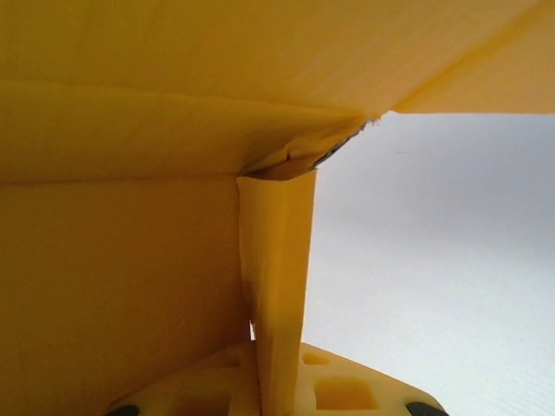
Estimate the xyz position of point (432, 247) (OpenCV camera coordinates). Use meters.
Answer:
(0.119, 0.030, 0.295)

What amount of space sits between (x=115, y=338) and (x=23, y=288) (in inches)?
0.78

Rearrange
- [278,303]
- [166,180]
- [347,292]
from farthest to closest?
[347,292], [166,180], [278,303]

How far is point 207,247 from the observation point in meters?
0.086

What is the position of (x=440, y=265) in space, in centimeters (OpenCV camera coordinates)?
(12.1, 4.2, 28.5)

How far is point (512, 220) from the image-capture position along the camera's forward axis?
0.261 m

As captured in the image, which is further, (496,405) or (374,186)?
(374,186)

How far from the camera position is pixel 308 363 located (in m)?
0.081

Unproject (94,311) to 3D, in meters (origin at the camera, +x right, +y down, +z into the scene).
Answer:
(-0.037, 0.021, 0.075)

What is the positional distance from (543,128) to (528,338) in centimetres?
14.5

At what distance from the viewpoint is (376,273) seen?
0.324 meters

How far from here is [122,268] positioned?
0.077 metres

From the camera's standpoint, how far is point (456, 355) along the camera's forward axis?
0.252m

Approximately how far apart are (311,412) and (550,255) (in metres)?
0.237

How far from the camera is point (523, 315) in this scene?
23.3 centimetres

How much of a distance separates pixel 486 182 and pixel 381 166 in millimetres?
101

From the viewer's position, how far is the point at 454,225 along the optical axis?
0.951 ft

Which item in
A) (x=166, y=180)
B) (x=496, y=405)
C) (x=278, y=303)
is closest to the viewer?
(x=278, y=303)

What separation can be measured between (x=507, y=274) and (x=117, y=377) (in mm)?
251

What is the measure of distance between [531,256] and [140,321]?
9.85 inches

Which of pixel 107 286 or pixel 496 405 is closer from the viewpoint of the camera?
pixel 107 286

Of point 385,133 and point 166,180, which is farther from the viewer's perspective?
point 385,133

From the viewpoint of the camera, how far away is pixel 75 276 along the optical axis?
7.3cm
